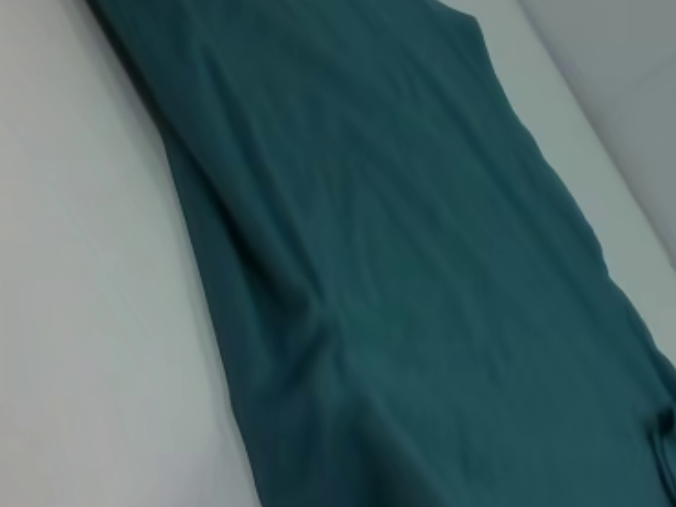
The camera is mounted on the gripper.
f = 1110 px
- the spot at pixel x=118, y=506 further from lens than the blue shirt @ x=411, y=304
Format: JSON
- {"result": false}
- What is the depth value of the spot at pixel x=526, y=306? Answer in millimeters. Format: JSON
- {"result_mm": 560}
- How much distance separates the camera from the spot at pixel x=561, y=238? Answer in millimeters. Format: JSON
- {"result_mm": 669}
